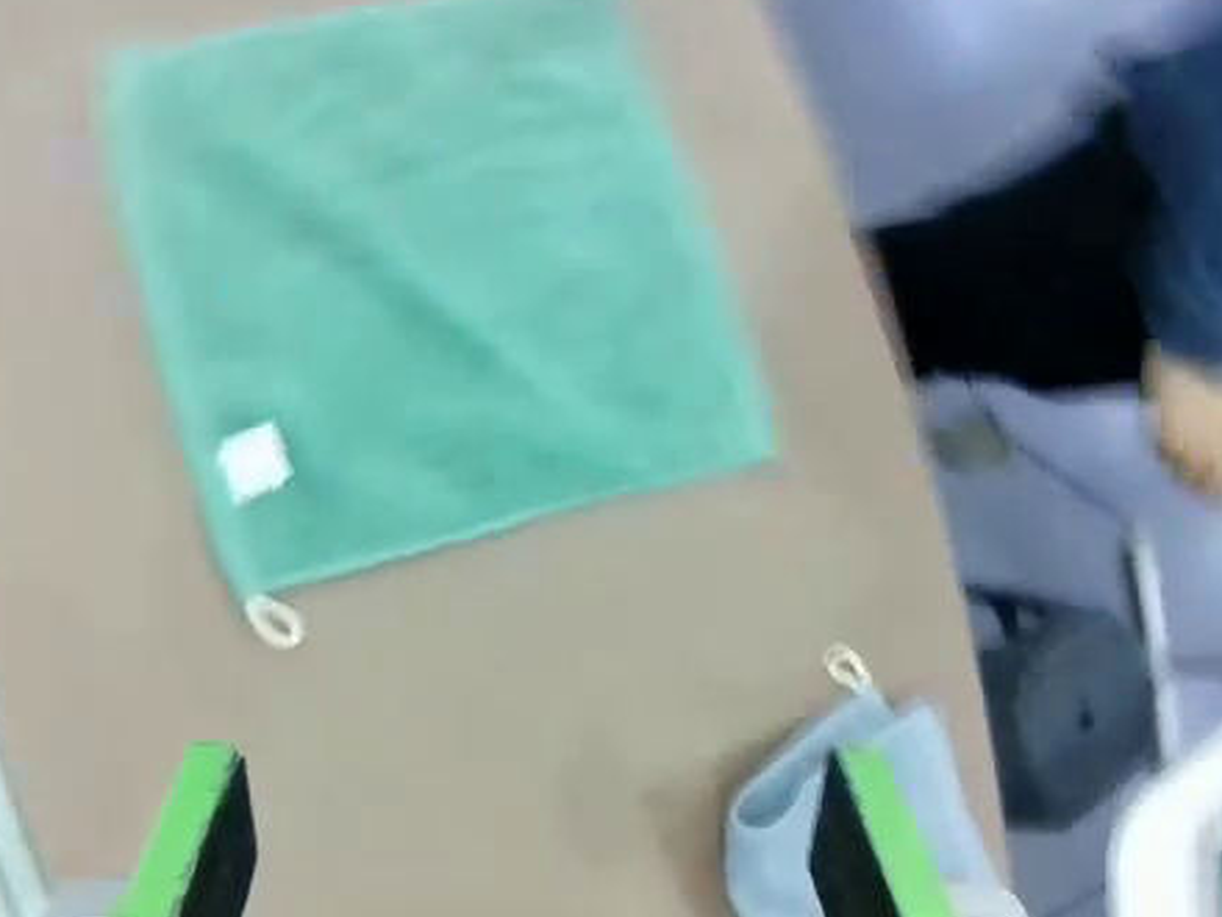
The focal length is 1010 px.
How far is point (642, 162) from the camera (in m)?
0.606
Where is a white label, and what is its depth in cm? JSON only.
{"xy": [256, 465], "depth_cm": 53.2}
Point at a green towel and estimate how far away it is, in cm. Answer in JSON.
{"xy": [442, 312], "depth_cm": 56.3}
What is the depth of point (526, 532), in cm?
56.9
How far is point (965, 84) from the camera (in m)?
1.810
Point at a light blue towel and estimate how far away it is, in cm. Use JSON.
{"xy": [767, 835], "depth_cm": 54.2}
